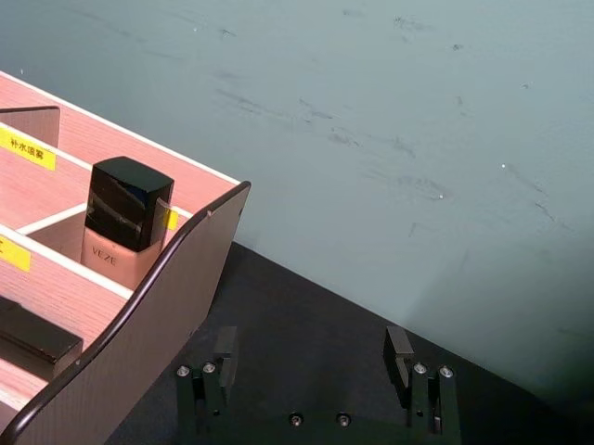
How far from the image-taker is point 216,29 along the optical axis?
1.275 feet

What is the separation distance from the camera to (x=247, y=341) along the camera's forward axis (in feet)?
1.053

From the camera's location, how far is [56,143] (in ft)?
0.965

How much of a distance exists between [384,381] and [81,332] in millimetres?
260

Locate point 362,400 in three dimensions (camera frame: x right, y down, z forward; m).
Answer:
(0.058, 0.152, 0.309)

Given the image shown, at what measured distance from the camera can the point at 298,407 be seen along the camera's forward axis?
11.09 inches

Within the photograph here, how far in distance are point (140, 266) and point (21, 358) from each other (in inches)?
2.80

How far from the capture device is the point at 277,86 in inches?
15.39

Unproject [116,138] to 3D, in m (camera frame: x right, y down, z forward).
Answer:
(-0.137, -0.065, 0.280)

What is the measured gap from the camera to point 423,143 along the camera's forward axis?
36.6 centimetres

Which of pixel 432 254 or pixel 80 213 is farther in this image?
pixel 432 254

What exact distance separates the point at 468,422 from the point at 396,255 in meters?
0.175

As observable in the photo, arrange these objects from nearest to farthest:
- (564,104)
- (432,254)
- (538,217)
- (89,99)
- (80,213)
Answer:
(80,213) < (564,104) < (538,217) < (432,254) < (89,99)

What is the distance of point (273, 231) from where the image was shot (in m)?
0.453

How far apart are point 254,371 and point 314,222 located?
7.52 inches

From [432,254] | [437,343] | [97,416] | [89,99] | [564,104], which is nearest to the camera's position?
[97,416]

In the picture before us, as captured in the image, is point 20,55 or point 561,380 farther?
point 20,55

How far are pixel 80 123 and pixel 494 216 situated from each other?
1.274ft

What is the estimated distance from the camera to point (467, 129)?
35.0 centimetres

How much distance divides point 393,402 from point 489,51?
324 millimetres

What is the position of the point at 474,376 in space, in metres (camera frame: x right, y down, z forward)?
(0.196, 0.168, 0.394)

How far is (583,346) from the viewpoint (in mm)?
389

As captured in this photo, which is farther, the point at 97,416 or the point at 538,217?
the point at 538,217
